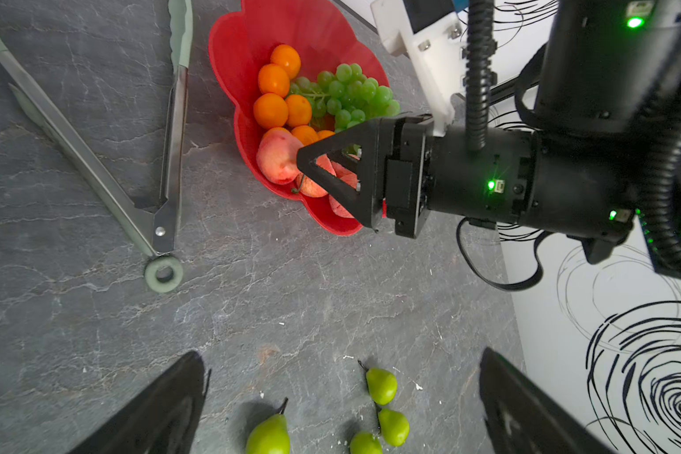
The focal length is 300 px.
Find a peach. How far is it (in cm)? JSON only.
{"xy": [280, 147], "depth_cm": 24.0}
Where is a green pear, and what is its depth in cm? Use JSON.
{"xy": [394, 425], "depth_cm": 31.2}
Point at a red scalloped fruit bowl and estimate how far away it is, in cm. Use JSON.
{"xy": [280, 16], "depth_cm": 31.0}
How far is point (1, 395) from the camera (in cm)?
15.4
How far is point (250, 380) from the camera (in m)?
0.24
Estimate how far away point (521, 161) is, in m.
0.17
